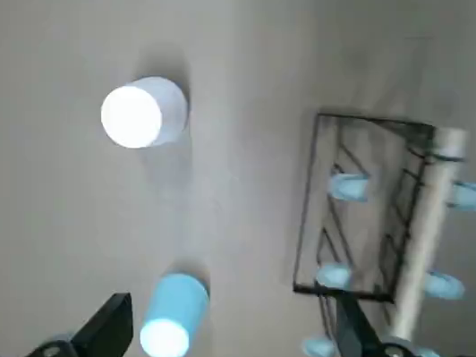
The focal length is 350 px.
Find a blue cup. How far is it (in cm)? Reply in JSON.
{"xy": [175, 317], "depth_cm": 38.7}
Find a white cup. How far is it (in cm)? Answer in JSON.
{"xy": [142, 113], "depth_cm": 32.4}
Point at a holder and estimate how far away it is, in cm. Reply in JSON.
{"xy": [388, 210], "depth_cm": 42.9}
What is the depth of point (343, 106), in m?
0.399
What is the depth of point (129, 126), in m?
0.328
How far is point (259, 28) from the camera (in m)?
0.379
